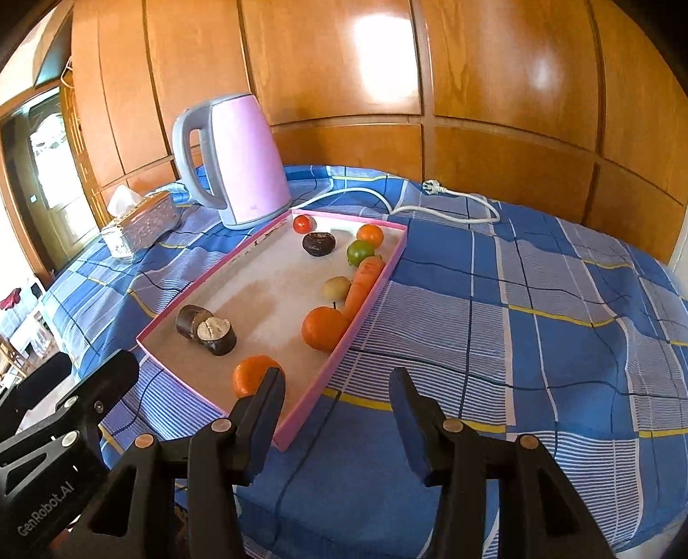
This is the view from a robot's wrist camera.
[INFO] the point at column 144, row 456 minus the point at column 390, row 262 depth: -24.2 cm
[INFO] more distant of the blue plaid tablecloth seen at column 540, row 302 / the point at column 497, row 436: the blue plaid tablecloth seen at column 540, row 302
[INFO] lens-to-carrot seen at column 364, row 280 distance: 26.3 cm
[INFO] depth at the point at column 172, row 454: 5.7 cm
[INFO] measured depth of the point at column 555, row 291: 27.1 cm
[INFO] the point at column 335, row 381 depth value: 20.6 cm
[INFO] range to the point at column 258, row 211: 44.4 cm
